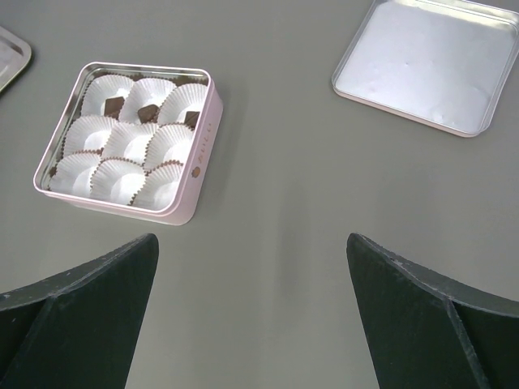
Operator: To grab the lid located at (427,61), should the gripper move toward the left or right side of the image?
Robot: right
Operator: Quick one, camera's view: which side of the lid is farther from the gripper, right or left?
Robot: right
